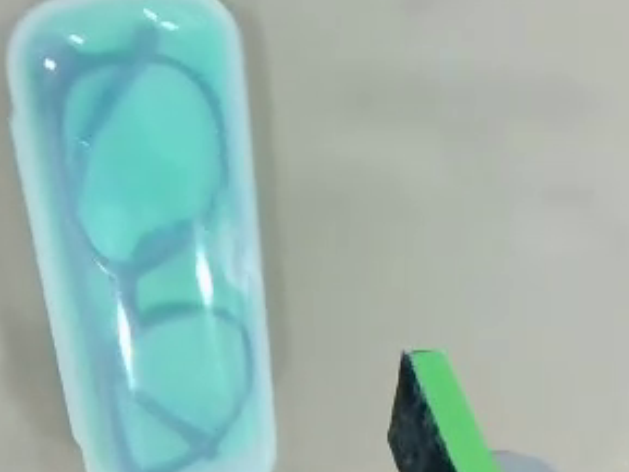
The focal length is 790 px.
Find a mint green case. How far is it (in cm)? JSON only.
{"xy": [127, 75], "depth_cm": 20.0}
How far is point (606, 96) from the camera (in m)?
0.256
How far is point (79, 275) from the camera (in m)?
0.208
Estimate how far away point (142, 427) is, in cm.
22.0
